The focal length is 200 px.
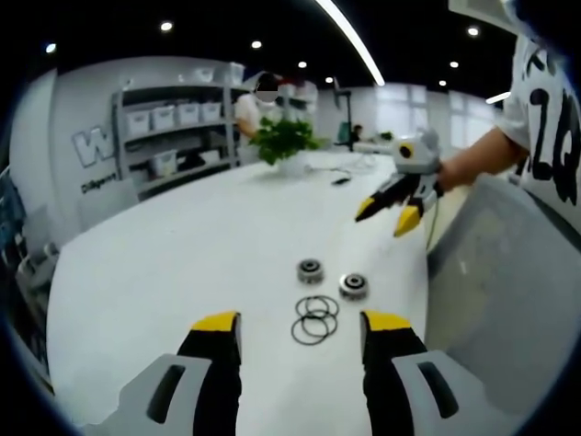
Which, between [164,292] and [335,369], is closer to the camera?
[335,369]

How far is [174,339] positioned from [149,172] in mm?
2746

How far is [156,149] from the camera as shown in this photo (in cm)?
216.5

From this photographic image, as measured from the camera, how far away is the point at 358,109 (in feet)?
14.982

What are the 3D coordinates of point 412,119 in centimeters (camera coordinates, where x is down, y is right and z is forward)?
(-259.4, 312.0, 386.7)

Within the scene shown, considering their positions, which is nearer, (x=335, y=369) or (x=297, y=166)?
(x=335, y=369)

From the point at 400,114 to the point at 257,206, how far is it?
524.8cm

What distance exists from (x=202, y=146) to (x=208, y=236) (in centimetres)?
283.2

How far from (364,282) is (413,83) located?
228.86 inches

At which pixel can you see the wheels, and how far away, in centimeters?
(311,270), 28.4 centimeters

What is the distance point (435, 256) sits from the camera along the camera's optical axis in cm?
29.8

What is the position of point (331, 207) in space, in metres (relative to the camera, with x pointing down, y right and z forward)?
(-0.031, 0.118, 0.555)

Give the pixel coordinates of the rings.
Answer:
(314,320)

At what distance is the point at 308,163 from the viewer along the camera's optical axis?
4.179 ft

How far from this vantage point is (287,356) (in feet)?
0.576

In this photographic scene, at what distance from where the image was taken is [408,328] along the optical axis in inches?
2.87

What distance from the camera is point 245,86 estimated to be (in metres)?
2.457

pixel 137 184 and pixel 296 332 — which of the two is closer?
pixel 296 332

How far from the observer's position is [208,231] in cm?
46.9
